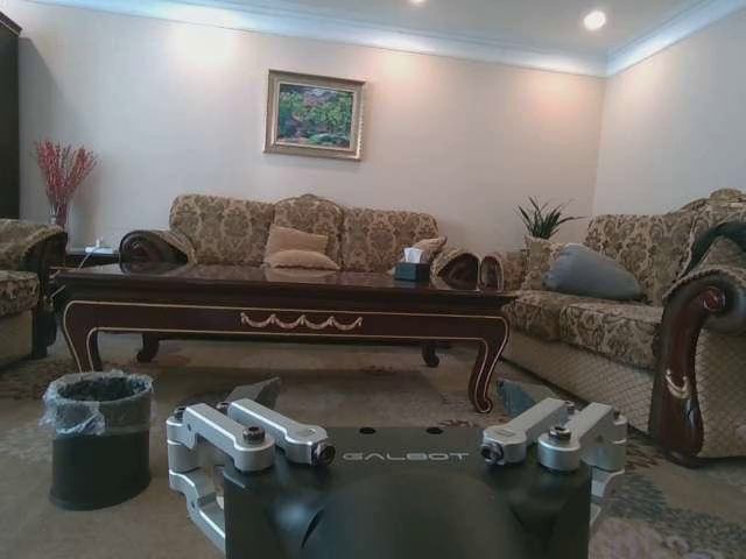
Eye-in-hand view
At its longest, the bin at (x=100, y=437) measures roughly 0.4 m.
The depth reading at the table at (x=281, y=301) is 1.7 m.
